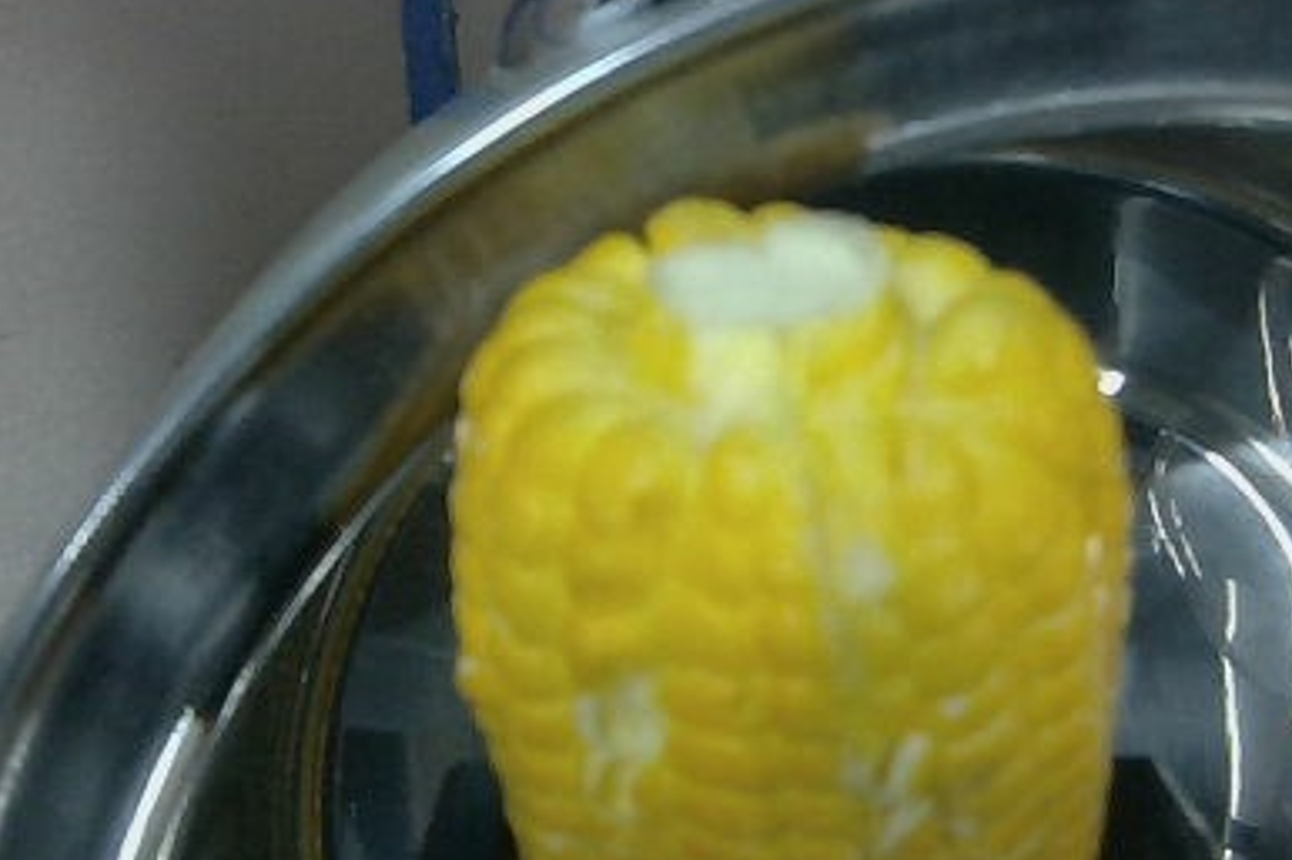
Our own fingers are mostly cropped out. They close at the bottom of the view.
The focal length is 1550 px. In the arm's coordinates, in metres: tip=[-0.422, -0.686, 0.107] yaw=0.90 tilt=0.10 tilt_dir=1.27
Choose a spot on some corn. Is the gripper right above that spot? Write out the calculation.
Corn: at (791, 500)
Spot straight below the gripper: (798, 844)
Gap right in the picture ≈ -0.007 m
Gap up in the picture ≈ 0.044 m
Picture right, in the arm's axes = (cos(yaw), sin(yaw)) = (cos(0.90), sin(0.90)) = (0.622, 0.783)
Picture up, in the arm's axes = (-sin(yaw), cos(yaw)) = (-0.783, 0.622)
Move = gap right · picture right + gap up · picture up = -0.007 · (0.622, 0.783) + 0.044 · (-0.783, 0.622) = (-0.039, 0.022) m
New position = tip + move = (-0.422, -0.686) + (-0.039, 0.022) = (-0.461, -0.664) m
Distance to move = √((-0.039)² + 0.022²) = 0.045 m
Lined up (within 0.02 m)? 0.045 ≥ 0.02, so no
